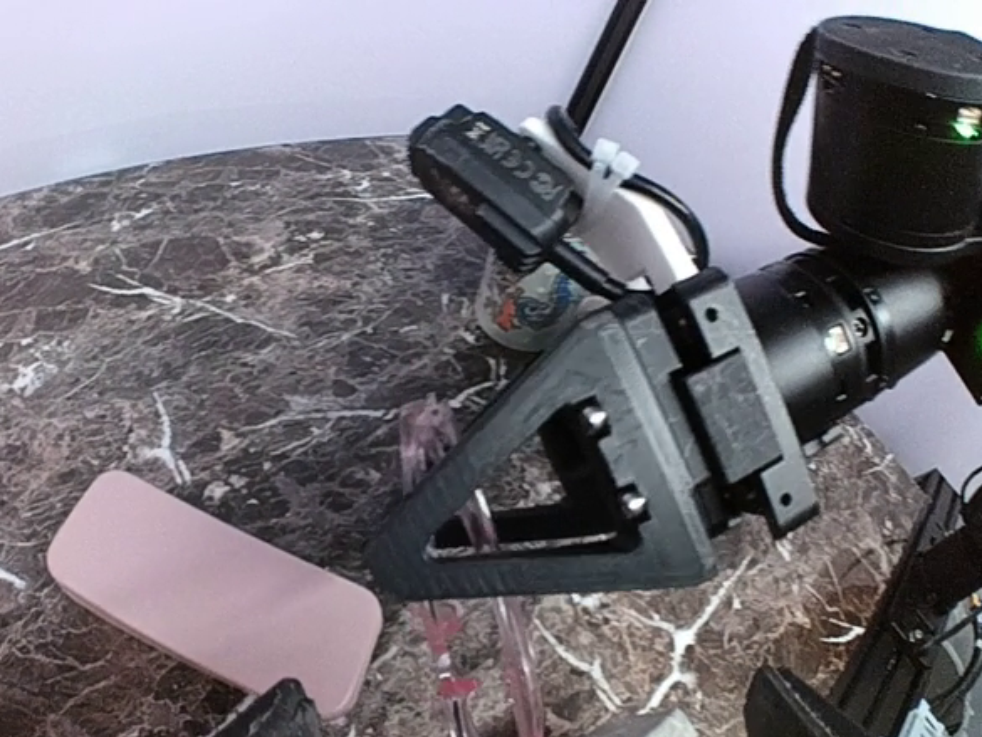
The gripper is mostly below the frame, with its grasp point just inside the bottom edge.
<question>For the pale pink case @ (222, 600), what's the left/right correction for the gripper?</question>
<answer>13.8 cm to the left.</answer>
<question>Along the direction of approach, how far does the pale pink case lie ahead of the tips?</question>
<answer>Roughly 10.7 cm.</answer>
